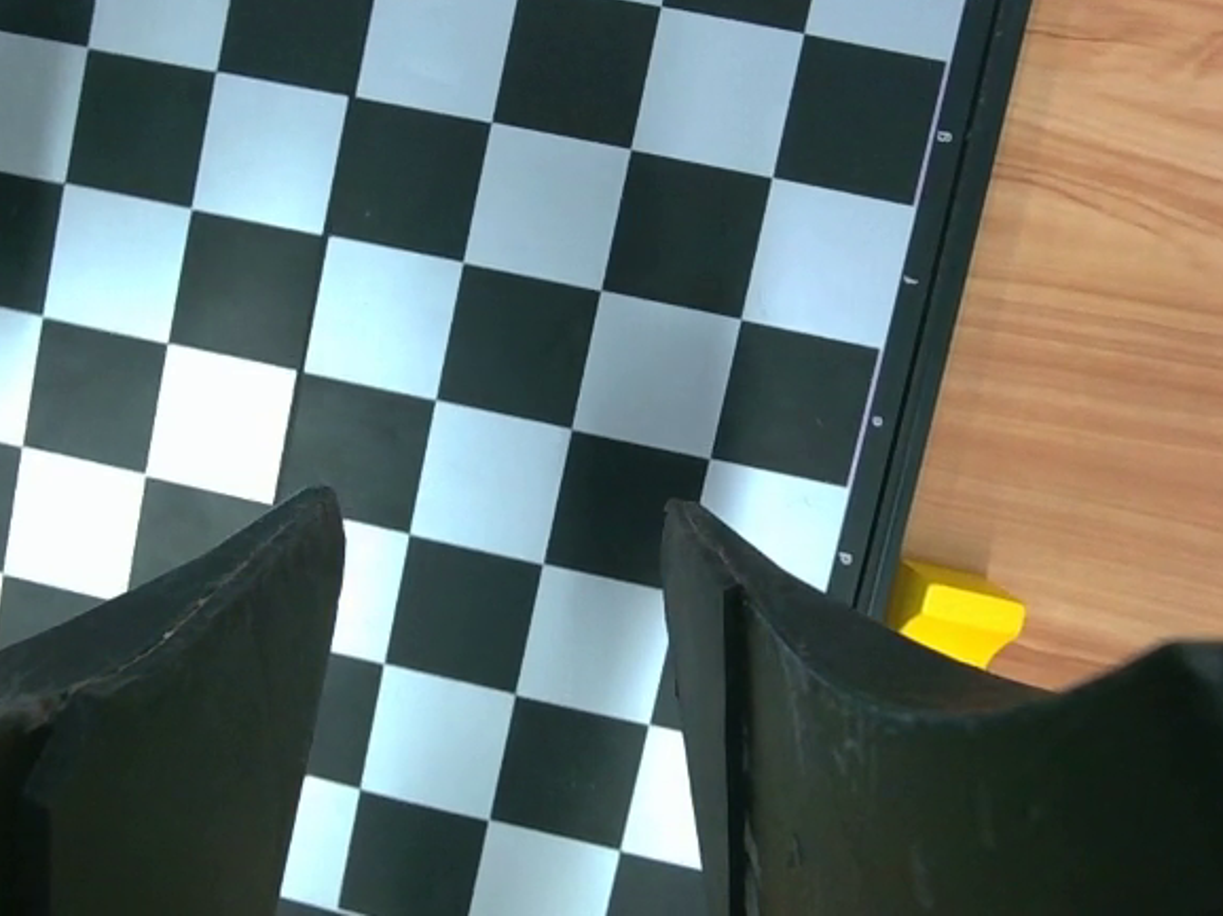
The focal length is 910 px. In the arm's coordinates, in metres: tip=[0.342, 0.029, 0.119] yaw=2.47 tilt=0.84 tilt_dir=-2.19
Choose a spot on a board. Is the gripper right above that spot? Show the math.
Board: at (345, 324)
Where the gripper would land: (536, 461)
Error right in the image ≈ -0.049 m
Error up in the image ≈ 0.035 m
Image right, in the arm's axes = (cos(yaw), sin(yaw)) = (cos(2.47), sin(2.47)) = (-0.783, 0.622)
Image up, in the arm's axes = (-sin(yaw), cos(yaw)) = (-0.622, -0.783)
Move = error right * image right + error up * image up = -0.049 * (-0.783, 0.622) + 0.035 * (-0.622, -0.783) = (0.017, -0.058) m
Target = tip + move = (0.342, 0.029) + (0.017, -0.058) = (0.359, -0.029) m
Length of the move = sqrt(0.017^2 + (-0.058)^2) = 0.060 m
Lined up (within 0.02 m)? 0.060 >= 0.02, so no
